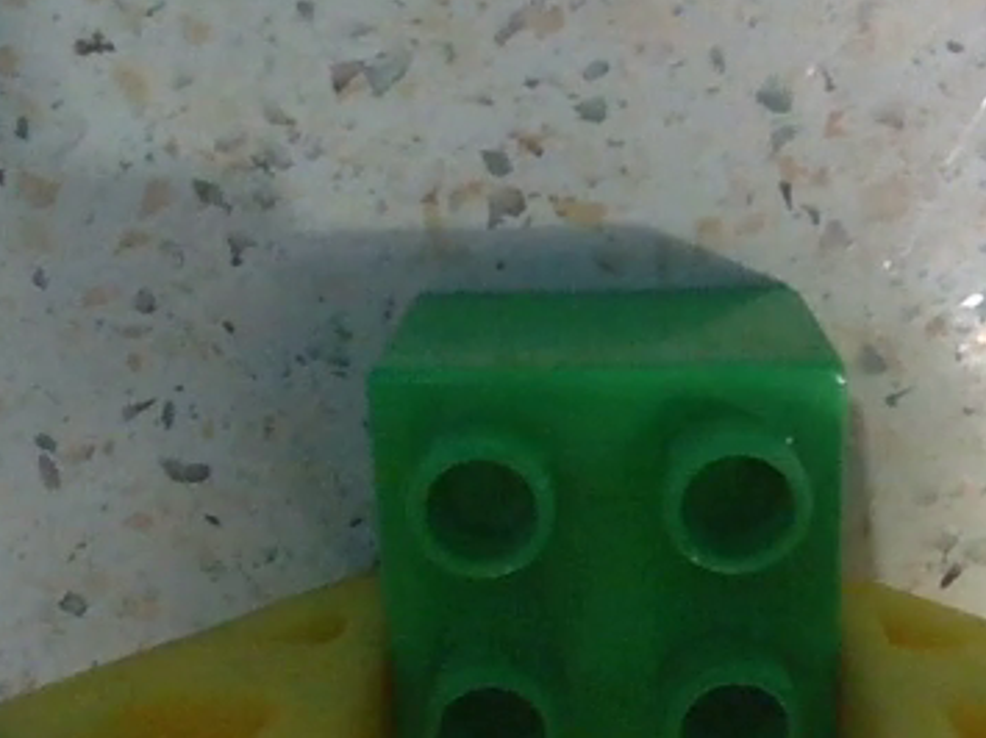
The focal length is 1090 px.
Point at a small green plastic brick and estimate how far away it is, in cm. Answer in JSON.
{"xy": [606, 467], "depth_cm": 7.1}
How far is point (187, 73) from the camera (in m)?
0.084
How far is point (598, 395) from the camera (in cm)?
7.0
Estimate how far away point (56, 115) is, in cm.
8.5
